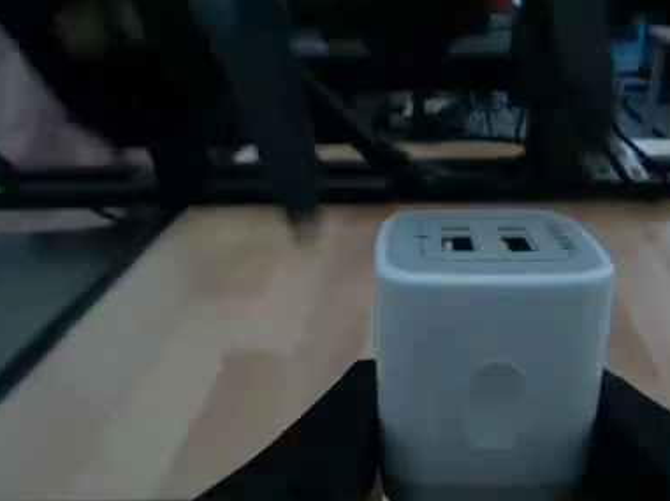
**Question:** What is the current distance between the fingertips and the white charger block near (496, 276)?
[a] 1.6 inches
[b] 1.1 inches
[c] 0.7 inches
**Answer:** a

